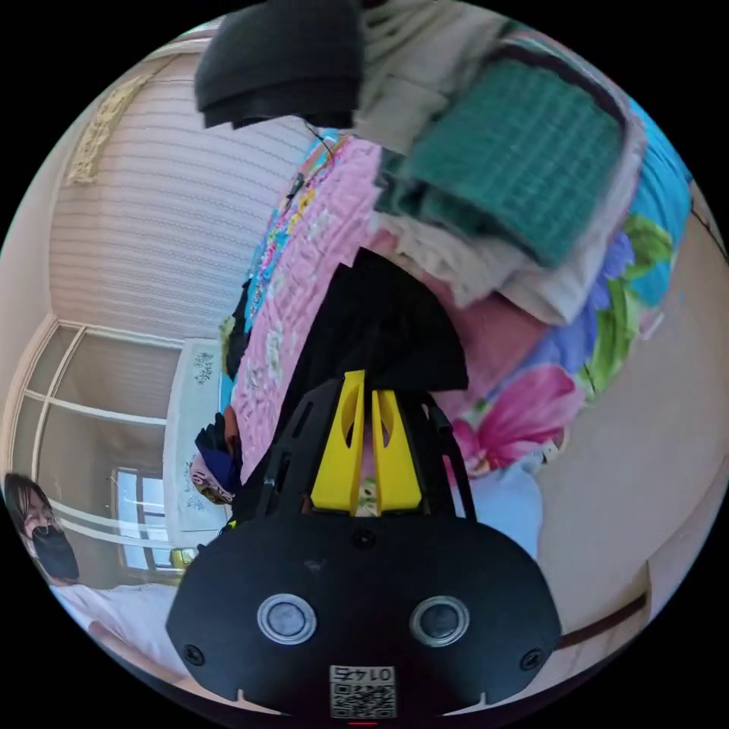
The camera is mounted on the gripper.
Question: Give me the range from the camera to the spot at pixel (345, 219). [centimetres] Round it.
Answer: Depth: 34 cm.

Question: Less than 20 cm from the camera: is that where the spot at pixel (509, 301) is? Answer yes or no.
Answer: yes

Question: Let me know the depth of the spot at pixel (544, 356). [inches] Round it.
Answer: I'd say 5 in.

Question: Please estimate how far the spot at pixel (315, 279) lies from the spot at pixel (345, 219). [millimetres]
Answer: Around 128 mm, point to point.

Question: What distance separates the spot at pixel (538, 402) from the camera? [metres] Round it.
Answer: About 0.13 m.

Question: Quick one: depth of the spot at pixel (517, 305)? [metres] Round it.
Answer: It's about 0.12 m away.

